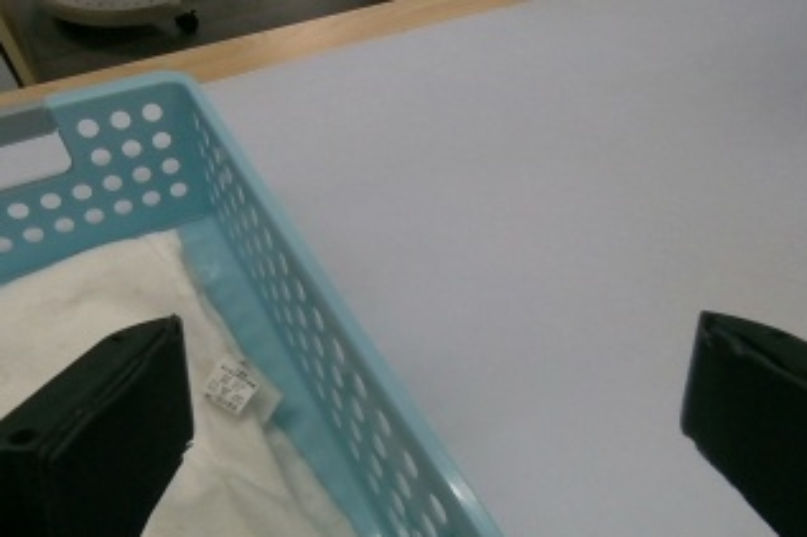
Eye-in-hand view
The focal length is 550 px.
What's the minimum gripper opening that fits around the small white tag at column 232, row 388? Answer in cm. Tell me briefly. That'd be about 1.8 centimetres.
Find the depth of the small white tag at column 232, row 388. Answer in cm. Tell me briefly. The depth is 21.5 centimetres.
